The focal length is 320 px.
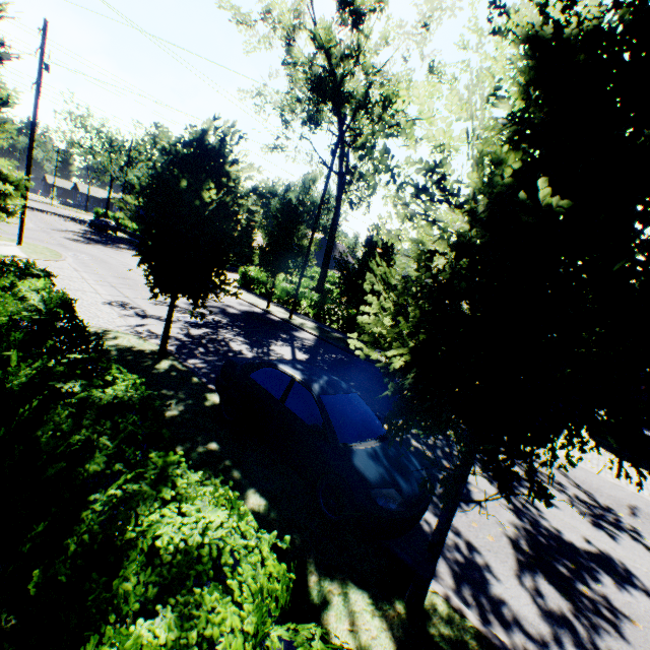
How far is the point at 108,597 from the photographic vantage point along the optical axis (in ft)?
6.37

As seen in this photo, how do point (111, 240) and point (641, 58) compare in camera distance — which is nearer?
point (641, 58)

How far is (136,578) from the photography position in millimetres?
2072

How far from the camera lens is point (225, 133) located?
7699 millimetres

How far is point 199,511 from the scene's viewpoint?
2605mm

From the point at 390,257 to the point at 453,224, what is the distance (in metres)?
13.4

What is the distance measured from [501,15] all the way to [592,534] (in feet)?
30.6

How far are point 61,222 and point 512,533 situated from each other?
5021 centimetres

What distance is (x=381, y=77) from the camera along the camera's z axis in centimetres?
2084

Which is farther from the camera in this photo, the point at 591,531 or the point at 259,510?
the point at 591,531

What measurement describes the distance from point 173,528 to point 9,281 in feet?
24.4

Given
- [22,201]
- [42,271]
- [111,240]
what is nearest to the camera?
[42,271]

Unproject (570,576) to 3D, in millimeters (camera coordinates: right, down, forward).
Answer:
(4163, 4266, 5516)

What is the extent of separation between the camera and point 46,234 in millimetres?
26344

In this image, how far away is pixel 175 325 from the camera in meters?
12.7

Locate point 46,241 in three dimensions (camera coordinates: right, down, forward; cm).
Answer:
(-1977, -594, 2305)

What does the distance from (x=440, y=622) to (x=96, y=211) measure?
7308 cm

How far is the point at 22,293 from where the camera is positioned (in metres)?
6.30

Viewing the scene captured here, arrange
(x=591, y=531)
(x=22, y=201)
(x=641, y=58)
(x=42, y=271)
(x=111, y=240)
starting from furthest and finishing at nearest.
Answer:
(x=111, y=240) > (x=22, y=201) > (x=42, y=271) > (x=591, y=531) > (x=641, y=58)

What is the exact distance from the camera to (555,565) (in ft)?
18.6

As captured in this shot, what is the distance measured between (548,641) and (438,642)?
1.79 m

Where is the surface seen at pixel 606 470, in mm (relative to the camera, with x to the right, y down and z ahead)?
(9234, 4775, 10648)

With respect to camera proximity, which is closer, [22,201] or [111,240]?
[22,201]
